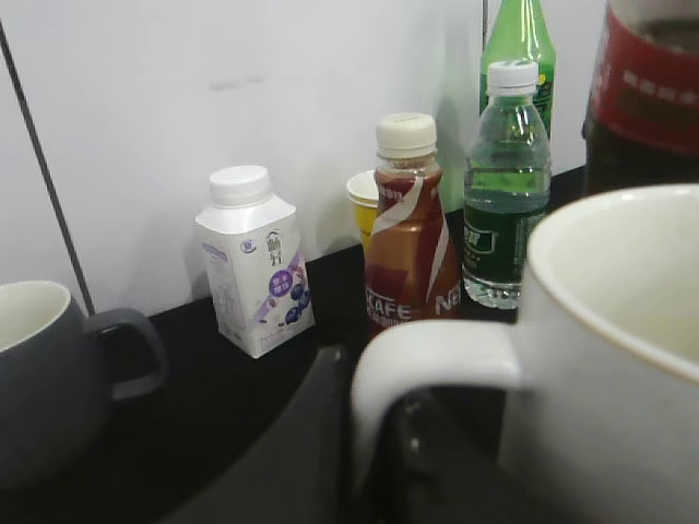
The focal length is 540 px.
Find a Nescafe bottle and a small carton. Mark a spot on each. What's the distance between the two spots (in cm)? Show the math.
Nescafe bottle: pixel (410, 229), depth ≈ 28.7 cm
Small carton: pixel (253, 265), depth ≈ 34.0 cm
Difference in the image plane ≈ 9.5 cm
Depth difference = 34.0 - 28.7 = 5.3 cm
Distance = √(difference in the image plane² + depth difference²) = √(9.5² + 5.3²) = 10.9 cm
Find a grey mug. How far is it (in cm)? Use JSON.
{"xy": [60, 372], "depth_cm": 27.3}
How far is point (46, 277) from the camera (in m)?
0.372
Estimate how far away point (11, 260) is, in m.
0.358
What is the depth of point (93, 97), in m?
0.352
